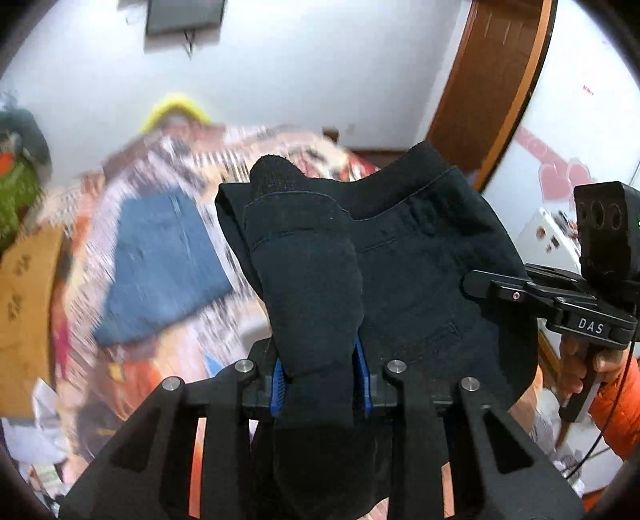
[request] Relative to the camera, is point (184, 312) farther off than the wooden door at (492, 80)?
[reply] no
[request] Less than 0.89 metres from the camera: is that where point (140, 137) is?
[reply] yes
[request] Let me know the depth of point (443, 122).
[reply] 1.790 metres
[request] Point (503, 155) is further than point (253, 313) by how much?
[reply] 0.676 metres
